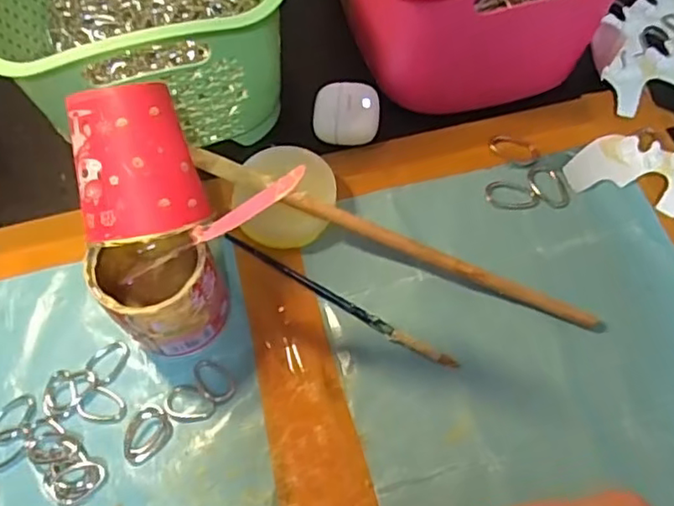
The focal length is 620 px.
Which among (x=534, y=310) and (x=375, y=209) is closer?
(x=534, y=310)

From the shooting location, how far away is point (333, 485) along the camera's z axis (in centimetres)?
34.0

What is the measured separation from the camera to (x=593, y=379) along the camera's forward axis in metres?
0.35

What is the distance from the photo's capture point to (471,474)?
0.34 meters

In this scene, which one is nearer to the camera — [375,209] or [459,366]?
[459,366]

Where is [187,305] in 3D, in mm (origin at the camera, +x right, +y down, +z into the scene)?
(-79, 28, 326)

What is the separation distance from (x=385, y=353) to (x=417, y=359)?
20mm

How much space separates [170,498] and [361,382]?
123 millimetres

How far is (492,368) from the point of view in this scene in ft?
1.19

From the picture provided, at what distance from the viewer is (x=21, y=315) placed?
396 mm

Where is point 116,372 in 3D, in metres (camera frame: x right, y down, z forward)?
(-0.134, 0.073, 0.378)

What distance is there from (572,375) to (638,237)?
112mm

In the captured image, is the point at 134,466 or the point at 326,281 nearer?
the point at 134,466

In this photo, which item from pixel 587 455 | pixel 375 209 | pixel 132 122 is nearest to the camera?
pixel 132 122

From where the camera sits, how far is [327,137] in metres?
0.44

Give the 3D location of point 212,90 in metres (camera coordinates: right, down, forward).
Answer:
(-0.076, -0.099, 0.378)

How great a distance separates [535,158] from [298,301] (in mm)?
195

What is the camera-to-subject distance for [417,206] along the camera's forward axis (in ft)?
1.38

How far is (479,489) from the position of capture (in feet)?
1.10

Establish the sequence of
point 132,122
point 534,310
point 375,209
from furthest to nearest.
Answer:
point 375,209 → point 534,310 → point 132,122

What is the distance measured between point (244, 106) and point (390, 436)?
0.23 m

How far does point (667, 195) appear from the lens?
41.6 cm

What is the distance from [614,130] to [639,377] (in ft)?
0.61
